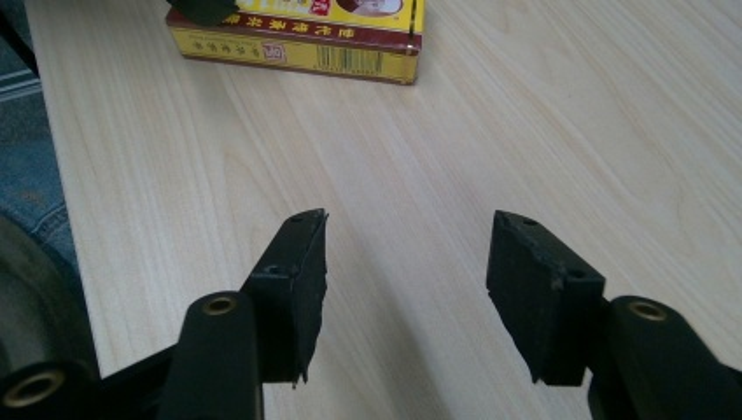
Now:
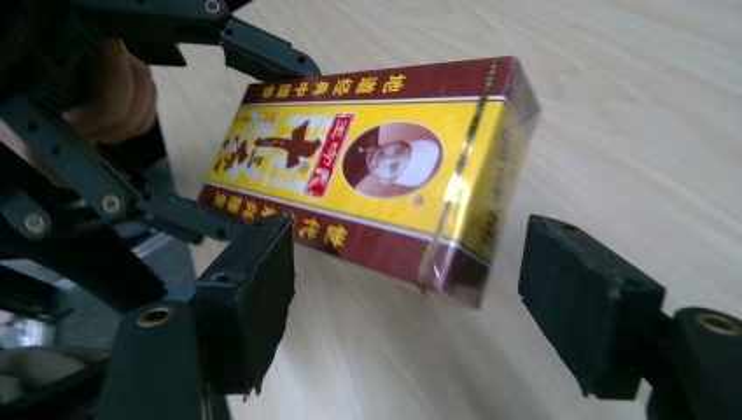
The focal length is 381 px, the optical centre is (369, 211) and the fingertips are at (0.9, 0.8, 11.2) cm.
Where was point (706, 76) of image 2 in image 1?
[627, 49]
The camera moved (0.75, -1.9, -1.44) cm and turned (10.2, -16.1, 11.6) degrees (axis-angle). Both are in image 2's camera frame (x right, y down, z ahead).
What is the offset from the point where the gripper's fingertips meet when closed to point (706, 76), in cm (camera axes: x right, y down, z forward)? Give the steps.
Match in image 1: (627, 49)
Lens distortion: small
Without the rotation = (627, 49) rotated by (-10.2, 16.1, -11.6) degrees = (749, 27)
Shift in y = 27 - 76 = -49 px
Pixels from centre = 27 - 211 = -184 px
Depth = (focal length × move down - pixels from centre × move ahead) / shift = (381 × (-1.9) - (-184) × (-1.44)) / (-49) = (-723.9 - 264.96) / (-49) = -988.86 / (-49) = 20.2 cm
Right of the camera = (x - centre x) × depth / focal length = (706 - 369) × 20.2 / 381 = 17.9 cm
Down from the camera = (y - centre y) × depth / focal length = (76 - 211) × 20.2 / 381 = -7.2 cm
From the fingertips = (right, down, depth) - fingertips = (17.9, -7.2, 20.2) - (0.9, 0.8, 11.2) = (17.0, -8.0, 9.0) cm
If I closed now, would that point be between the fingertips? no
